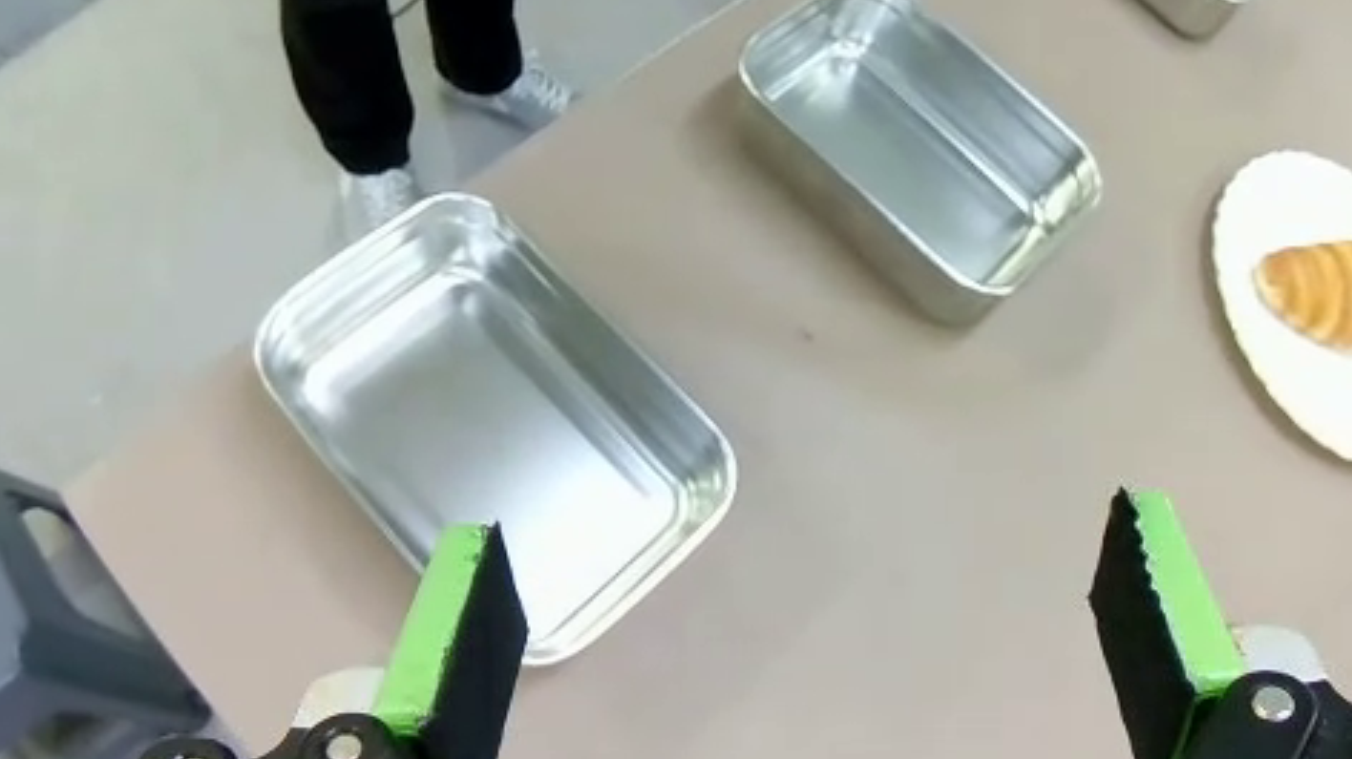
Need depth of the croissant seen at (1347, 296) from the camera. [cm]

approx. 56.5 cm

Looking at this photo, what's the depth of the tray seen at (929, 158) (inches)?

approx. 22.8 in

